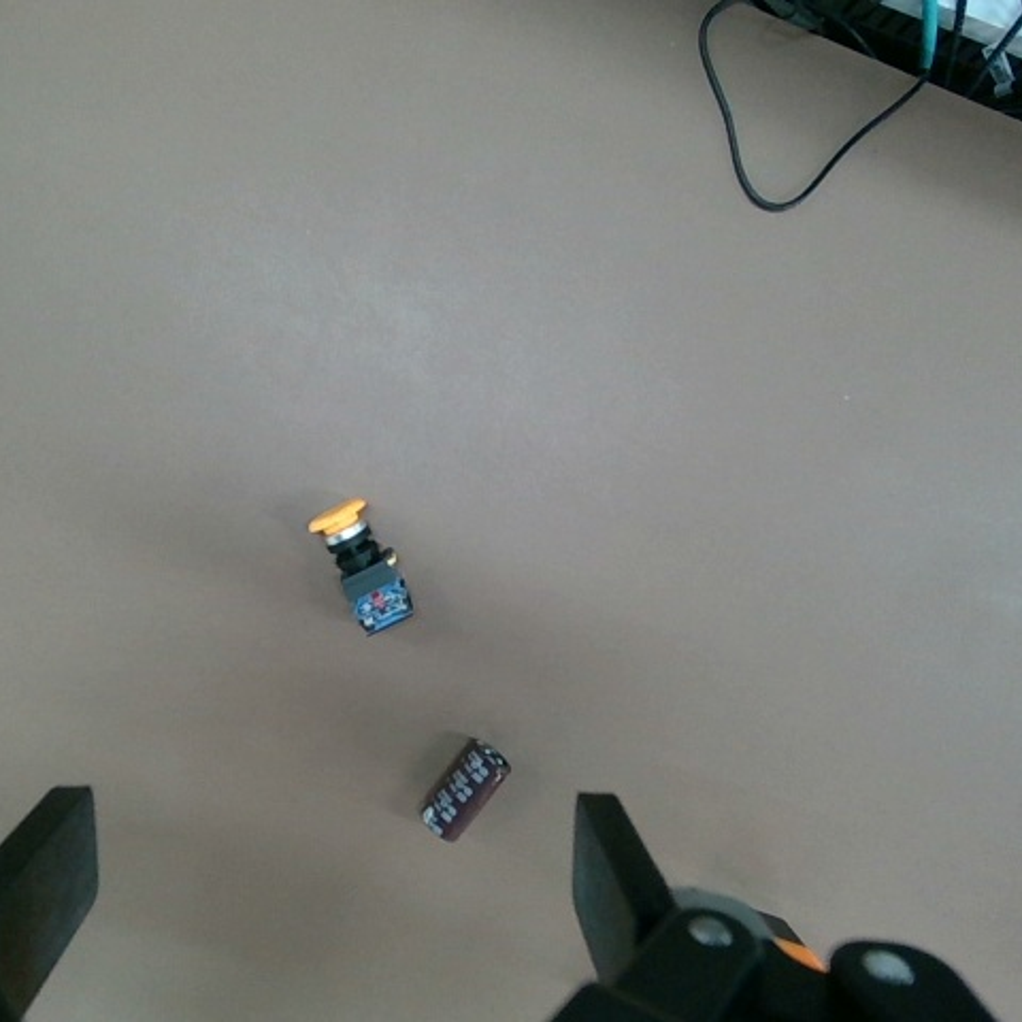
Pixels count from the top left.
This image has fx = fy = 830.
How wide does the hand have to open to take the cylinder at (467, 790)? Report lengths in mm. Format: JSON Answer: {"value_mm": 32}
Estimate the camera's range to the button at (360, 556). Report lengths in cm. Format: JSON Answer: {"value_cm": 50.9}
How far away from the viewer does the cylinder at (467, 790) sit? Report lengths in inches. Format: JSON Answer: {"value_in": 20.6}
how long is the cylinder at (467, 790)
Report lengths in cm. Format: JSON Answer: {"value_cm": 6.8}
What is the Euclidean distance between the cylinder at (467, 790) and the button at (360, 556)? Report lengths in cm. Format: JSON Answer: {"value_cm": 16.5}
